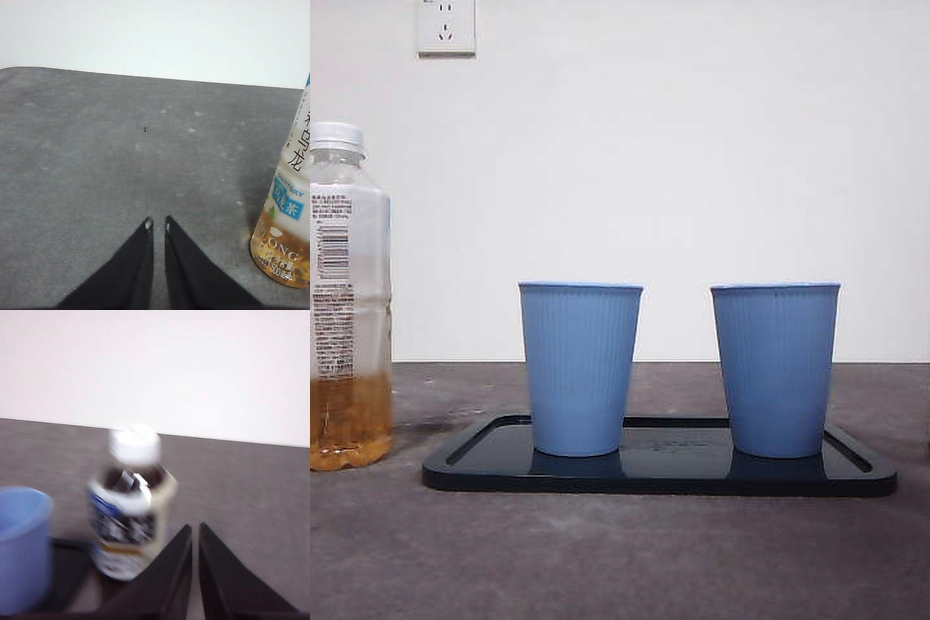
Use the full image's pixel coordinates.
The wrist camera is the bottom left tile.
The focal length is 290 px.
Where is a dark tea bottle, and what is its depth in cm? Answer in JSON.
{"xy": [129, 504], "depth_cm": 19.3}
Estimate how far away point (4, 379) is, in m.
0.73
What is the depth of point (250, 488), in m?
0.54
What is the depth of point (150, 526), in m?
0.20
